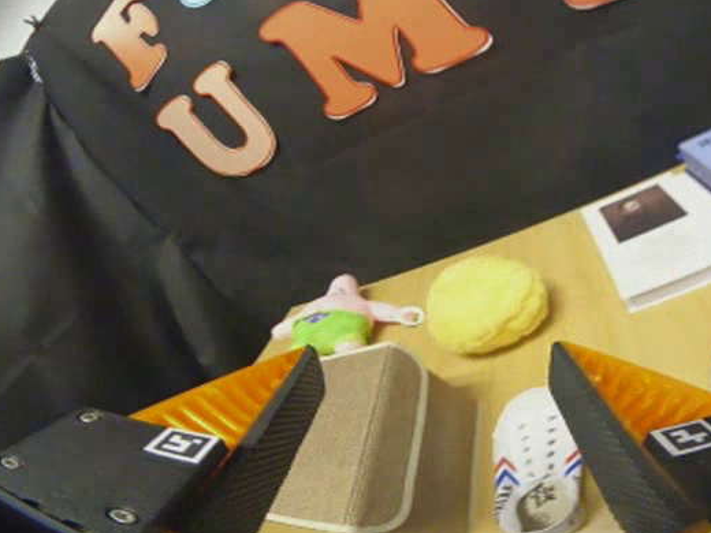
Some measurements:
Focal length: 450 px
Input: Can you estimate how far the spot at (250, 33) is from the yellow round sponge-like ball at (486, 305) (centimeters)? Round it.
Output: I get 71 cm.
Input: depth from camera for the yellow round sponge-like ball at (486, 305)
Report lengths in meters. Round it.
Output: 0.50 m, roughly.
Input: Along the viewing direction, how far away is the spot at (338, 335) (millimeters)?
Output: I'd say 686 mm.
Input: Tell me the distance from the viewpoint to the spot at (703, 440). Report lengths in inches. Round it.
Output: 3 in, roughly.
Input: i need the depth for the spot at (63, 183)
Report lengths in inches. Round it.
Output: Looks like 41 in.
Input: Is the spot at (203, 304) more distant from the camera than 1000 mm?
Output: yes
